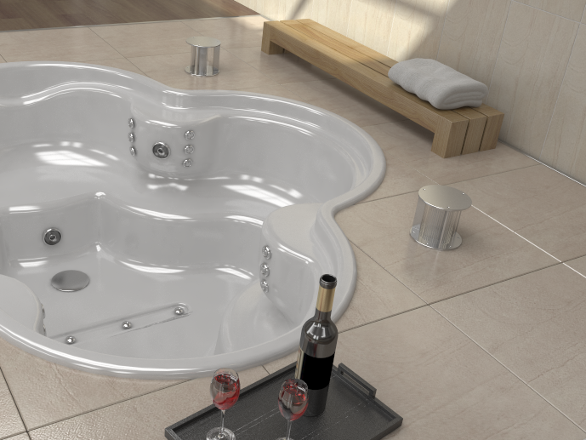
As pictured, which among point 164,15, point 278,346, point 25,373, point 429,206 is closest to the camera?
point 25,373

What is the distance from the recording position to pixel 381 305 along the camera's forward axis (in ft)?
6.15

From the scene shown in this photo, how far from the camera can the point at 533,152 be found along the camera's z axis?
9.23ft

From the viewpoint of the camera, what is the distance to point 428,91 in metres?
2.74

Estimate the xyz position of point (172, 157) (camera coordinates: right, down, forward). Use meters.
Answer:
(-0.47, -0.24, 2.92)

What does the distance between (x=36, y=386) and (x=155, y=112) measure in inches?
63.8

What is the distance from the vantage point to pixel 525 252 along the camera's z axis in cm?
219

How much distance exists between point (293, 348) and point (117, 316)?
4.09 feet

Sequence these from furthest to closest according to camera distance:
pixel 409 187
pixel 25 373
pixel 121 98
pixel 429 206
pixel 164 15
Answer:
pixel 164 15
pixel 121 98
pixel 409 187
pixel 429 206
pixel 25 373

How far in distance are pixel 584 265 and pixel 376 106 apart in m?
1.21

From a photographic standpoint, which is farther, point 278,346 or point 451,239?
point 451,239

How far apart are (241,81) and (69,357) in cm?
189

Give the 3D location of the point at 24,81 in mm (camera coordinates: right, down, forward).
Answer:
(-1113, -575, 3074)

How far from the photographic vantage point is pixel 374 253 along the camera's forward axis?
6.86 feet

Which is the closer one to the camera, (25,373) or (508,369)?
(25,373)

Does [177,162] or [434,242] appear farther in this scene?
[177,162]

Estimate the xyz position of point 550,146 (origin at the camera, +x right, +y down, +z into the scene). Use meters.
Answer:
(0.92, -0.26, 2.75)

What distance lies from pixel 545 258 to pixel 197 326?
124 centimetres

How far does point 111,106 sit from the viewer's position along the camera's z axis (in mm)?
3102

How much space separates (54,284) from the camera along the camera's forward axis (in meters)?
2.85

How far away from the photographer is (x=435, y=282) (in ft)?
6.54

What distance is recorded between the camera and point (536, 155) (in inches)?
110

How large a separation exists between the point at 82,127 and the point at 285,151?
0.89 m
